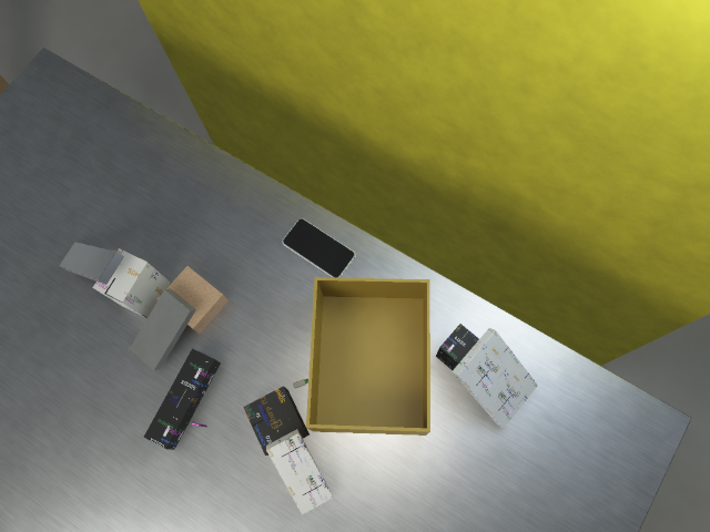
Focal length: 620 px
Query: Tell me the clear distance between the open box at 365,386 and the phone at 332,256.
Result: 31 mm
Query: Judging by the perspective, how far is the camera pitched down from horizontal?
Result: 72°
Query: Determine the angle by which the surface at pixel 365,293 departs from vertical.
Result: 2°
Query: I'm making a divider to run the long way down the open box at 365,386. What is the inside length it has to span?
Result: 253 mm
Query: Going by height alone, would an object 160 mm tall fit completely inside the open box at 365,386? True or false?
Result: False
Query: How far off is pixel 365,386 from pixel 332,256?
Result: 266 mm
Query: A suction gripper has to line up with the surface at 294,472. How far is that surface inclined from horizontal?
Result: 28°
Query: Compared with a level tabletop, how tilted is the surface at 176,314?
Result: 25°
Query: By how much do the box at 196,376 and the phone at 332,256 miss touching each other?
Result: 261 mm
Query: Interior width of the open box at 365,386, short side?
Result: 196 mm
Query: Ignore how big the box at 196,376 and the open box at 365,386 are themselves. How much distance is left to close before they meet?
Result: 186 mm
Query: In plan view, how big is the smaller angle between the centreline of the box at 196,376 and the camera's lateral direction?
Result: 65°
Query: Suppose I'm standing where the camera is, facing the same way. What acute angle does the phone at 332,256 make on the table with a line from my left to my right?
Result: 35°
